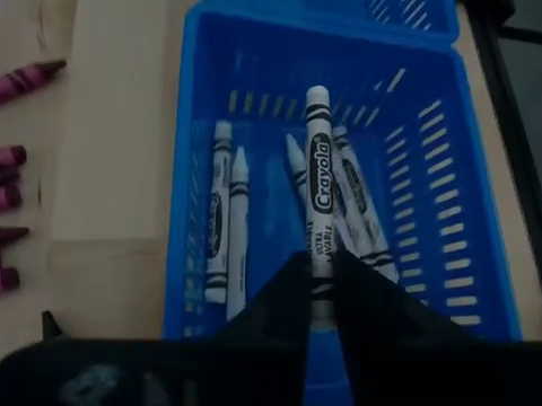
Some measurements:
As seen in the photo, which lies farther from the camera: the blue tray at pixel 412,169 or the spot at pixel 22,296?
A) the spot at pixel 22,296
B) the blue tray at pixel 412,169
B)
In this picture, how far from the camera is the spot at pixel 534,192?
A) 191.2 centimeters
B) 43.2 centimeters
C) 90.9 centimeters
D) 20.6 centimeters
D)
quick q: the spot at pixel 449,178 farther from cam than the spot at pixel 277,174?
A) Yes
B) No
B)
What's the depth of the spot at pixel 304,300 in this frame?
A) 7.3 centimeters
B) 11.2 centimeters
A)
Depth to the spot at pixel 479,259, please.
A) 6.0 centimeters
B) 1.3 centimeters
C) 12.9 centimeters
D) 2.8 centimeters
C)
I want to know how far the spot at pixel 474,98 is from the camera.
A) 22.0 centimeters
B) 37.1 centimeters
A)
